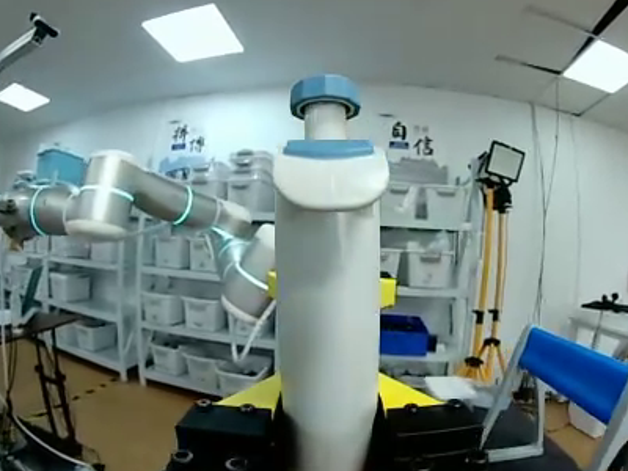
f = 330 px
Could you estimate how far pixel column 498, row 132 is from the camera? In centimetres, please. 245.3 cm from the camera.
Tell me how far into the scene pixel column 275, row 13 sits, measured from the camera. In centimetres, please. It's about 179.2 cm away.
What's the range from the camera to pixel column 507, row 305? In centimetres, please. It's about 231.5 cm away.
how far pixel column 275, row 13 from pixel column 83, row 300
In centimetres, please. About 297.7 cm.
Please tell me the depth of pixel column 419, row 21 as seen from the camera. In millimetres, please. Its depth is about 1729 mm.
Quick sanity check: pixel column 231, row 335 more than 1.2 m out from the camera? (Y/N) Y
